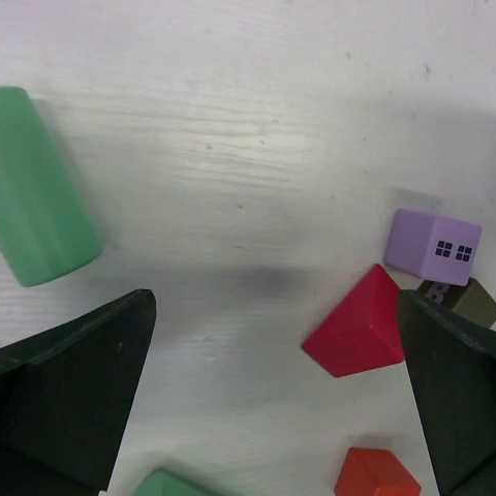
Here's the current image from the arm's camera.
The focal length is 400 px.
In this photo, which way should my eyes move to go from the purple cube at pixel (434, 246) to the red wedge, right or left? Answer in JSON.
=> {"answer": "left"}
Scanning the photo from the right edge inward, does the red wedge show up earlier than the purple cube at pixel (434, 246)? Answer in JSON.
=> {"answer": "no"}
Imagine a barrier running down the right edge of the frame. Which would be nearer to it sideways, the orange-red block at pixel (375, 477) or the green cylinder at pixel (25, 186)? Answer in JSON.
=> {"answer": "the orange-red block"}
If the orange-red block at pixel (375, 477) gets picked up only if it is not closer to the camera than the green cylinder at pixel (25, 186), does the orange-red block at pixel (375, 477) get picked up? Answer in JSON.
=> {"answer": "yes"}
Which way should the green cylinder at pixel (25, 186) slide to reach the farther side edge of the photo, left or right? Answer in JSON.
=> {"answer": "right"}
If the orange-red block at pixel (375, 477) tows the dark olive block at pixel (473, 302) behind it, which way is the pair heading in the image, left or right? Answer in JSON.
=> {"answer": "left"}
